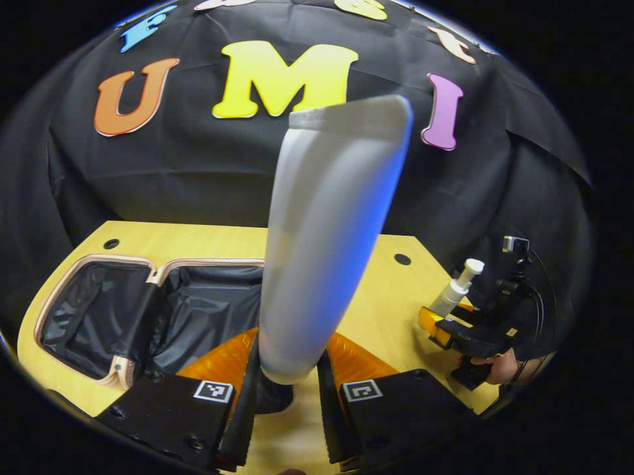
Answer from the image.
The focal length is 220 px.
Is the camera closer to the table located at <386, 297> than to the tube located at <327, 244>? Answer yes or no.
No

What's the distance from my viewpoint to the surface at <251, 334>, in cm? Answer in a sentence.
Along the camera's viewing axis, the surface at <251, 334> is 12.8 centimeters out.

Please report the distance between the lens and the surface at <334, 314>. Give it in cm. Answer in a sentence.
The surface at <334, 314> sits 7.7 centimeters from the camera.

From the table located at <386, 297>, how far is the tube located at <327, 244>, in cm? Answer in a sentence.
The Euclidean distance from the table located at <386, 297> to the tube located at <327, 244> measures 40.5 centimeters.

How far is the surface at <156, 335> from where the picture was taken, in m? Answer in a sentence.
The z-distance from the camera to the surface at <156, 335> is 0.202 meters.

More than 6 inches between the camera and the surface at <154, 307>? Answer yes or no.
Yes

